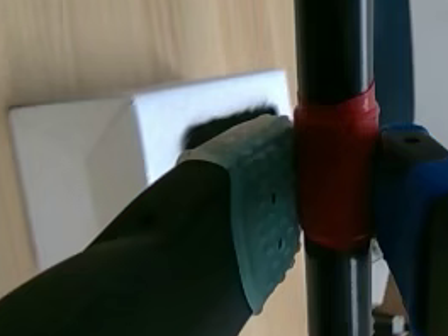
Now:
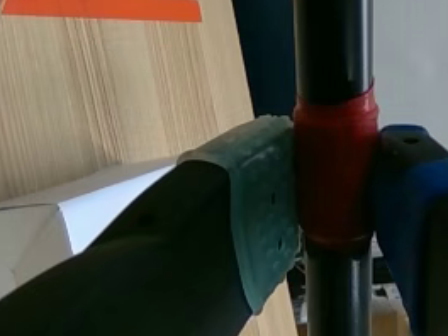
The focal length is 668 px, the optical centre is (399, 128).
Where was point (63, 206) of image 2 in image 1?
[136, 100]
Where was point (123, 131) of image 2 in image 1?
[186, 47]
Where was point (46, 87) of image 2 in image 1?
out of view
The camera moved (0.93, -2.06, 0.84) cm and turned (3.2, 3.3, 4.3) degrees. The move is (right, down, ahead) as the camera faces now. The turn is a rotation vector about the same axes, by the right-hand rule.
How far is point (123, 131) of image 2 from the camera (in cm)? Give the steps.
Match in image 1: (186, 47)
Lens distortion: small
Corrected for the turn = (186, 47) rotated by (-3.2, -3.3, -4.3) degrees = (140, 101)
Parallax in y = 101 − 131 = -30 px
Pixels from centre = 101 − 128 = -27 px
Depth = (focal length × move down − pixels from centre × move ahead) / parallax = (668 × (-2.06) − (-27) × 0.84) / (-30) = (-1376.08 − (-22.68)) / (-30) = -1353.4 / (-30) = 45.1 cm
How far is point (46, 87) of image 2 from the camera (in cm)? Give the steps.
Match in image 1: out of view, so can't triangulate
Depth by eye ≈ 38.9 cm
